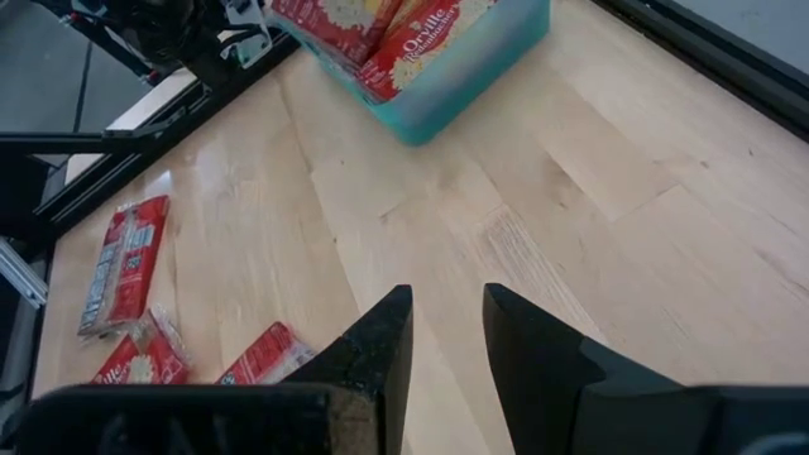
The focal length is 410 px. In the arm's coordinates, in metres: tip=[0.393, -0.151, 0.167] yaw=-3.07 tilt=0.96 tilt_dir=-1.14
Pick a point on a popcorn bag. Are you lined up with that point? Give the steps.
Popcorn bag: pixel (147, 360)
Spot straight below the gripper: (550, 387)
Error right in the image ≈ -0.358 m
Error up in the image ≈ 0.043 m
Image right, in the arm's axes = (cos(yaw), sin(yaw)) = (cos(-3.07), sin(-3.07)) = (-0.997, -0.072)
Image up, in the arm's axes = (-sin(yaw), cos(yaw)) = (0.072, -0.997)
Move = error right × image right + error up × image up = -0.358 × (-0.997, -0.072) + 0.043 × (0.072, -0.997) = (0.360, -0.017) m
Goal = tip + move = (0.393, -0.151) + (0.360, -0.017) = (0.753, -0.168) m
Distance to move = √(0.360² + (-0.017)²) = 0.360 m
Lined up (within 0.02 m)? 0.360 ≥ 0.02, so no
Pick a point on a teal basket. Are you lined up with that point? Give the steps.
Teal basket: pixel (482, 54)
Spot straight below the gripper: (550, 387)
Error right in the image ≈ -0.007 m
Error up in the image ≈ 0.258 m
Image right, in the arm's axes = (cos(yaw), sin(yaw)) = (cos(-3.07), sin(-3.07)) = (-0.997, -0.072)
Image up, in the arm's axes = (-sin(yaw), cos(yaw)) = (0.072, -0.997)
Move = error right × image right + error up × image up = -0.007 × (-0.997, -0.072) + 0.258 × (0.072, -0.997) = (0.026, -0.257) m
Goal = tip + move = (0.393, -0.151) + (0.026, -0.257) = (0.419, -0.408) m
Distance to move = √(0.026² + (-0.257)²) = 0.258 m
Lined up (within 0.02 m)? 0.258 ≥ 0.02, so no
